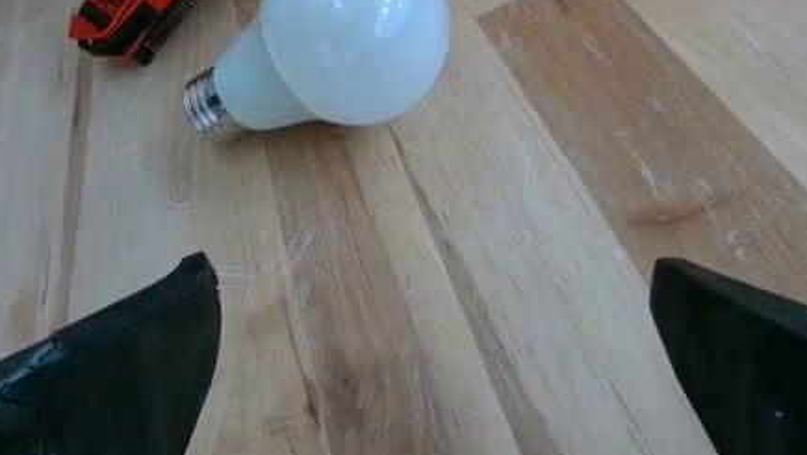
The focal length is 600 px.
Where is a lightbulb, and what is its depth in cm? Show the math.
Pixel: (334, 58)
Endpoints: (259, 5), (399, 112)
Size in the image = sqrt((399 - 259)^2 + (112 - 5)^2) = 176 px
True size: about 5.0 cm
Distance = focal length * true size / size in the image = 600 * 5.0 / 176 = 17.0 cm
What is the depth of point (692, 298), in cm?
9.3
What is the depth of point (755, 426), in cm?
8.1
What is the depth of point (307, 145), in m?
0.21
